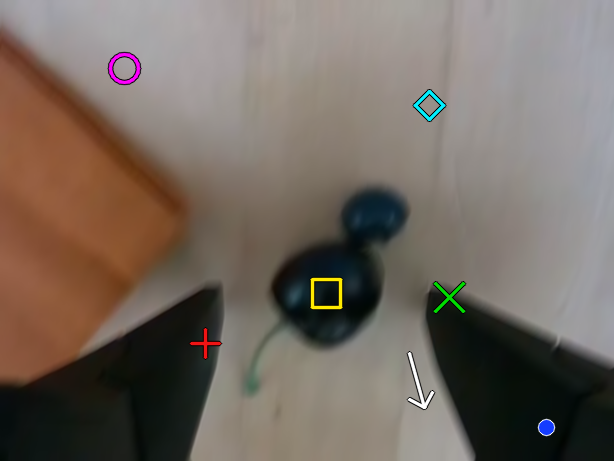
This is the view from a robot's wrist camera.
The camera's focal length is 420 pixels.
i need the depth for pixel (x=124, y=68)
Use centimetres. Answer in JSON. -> {"answer_cm": 10.1}
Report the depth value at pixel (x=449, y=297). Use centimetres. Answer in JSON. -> {"answer_cm": 9.9}
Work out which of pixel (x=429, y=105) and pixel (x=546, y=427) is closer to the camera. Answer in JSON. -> {"answer": "pixel (x=546, y=427)"}
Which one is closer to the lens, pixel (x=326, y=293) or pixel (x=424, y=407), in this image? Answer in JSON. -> {"answer": "pixel (x=326, y=293)"}
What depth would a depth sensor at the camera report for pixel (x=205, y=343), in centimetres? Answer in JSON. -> {"answer_cm": 9.0}
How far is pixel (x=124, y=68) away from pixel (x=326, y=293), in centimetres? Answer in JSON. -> {"answer_cm": 7.5}
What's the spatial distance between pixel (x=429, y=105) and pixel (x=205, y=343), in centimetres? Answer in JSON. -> {"answer_cm": 8.0}
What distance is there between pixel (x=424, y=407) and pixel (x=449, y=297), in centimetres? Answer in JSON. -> {"answer_cm": 4.6}
